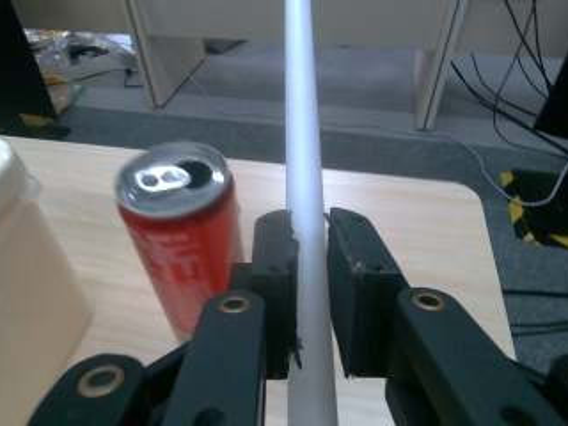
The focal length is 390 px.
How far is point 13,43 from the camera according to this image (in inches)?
49.71

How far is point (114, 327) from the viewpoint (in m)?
0.286

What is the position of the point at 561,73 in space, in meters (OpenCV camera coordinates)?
(0.835, -0.419, 1.177)

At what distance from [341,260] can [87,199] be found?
0.374m

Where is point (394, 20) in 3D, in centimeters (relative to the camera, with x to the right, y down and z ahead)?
(38.9, -67.8, 136.3)

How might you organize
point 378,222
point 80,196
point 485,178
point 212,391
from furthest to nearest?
1. point 485,178
2. point 80,196
3. point 378,222
4. point 212,391

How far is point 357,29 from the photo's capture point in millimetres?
1404

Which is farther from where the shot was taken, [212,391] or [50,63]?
[50,63]

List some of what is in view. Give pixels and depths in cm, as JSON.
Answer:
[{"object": "white straw", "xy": [302, 167], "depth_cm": 11.0}, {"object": "can", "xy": [178, 240], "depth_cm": 17.3}]

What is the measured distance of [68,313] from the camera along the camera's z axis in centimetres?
26.0

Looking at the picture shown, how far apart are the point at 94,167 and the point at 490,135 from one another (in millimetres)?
1575

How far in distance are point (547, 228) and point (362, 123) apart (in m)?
0.778

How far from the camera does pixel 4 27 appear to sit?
1.225m

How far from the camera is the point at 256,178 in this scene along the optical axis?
410 millimetres

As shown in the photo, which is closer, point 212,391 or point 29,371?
point 212,391

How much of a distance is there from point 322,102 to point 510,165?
2.673ft

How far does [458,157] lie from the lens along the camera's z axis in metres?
1.479

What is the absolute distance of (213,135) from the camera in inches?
62.64
